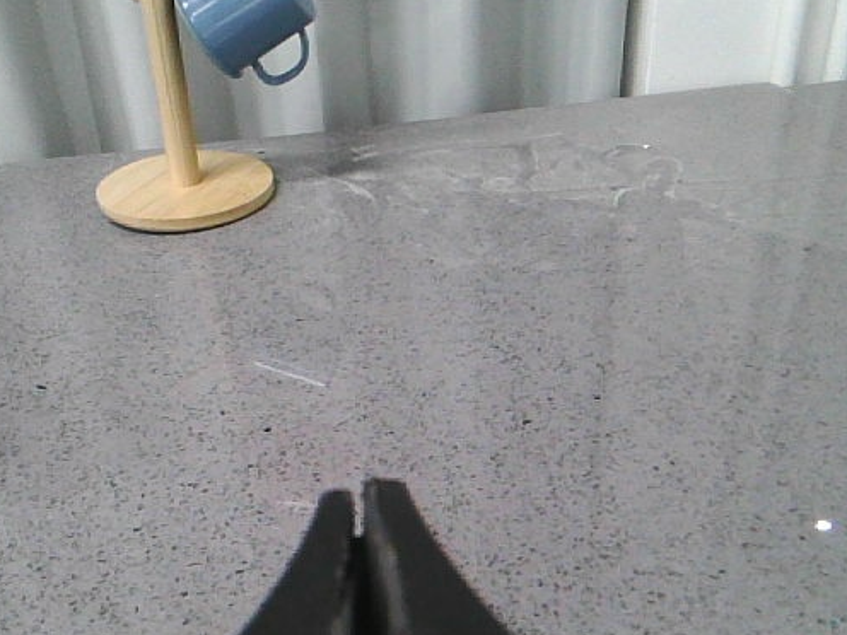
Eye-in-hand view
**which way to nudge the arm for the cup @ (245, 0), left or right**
left

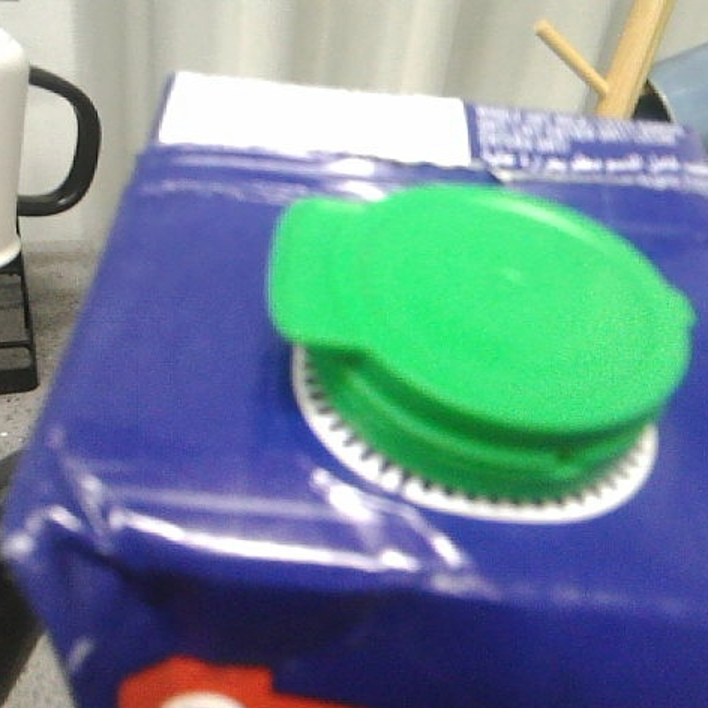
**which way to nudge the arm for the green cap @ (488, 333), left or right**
right

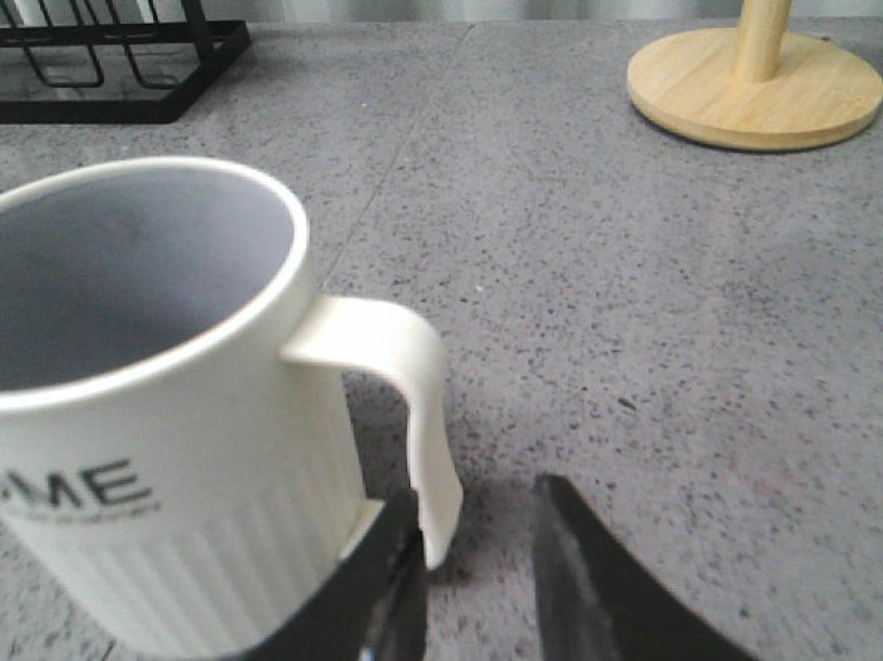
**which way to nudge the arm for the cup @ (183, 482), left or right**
left

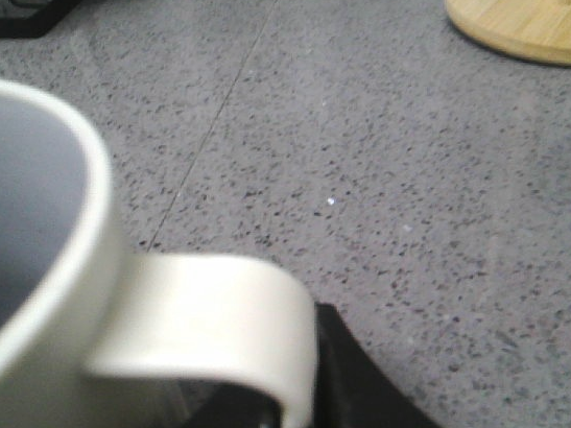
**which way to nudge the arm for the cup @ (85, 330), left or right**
left

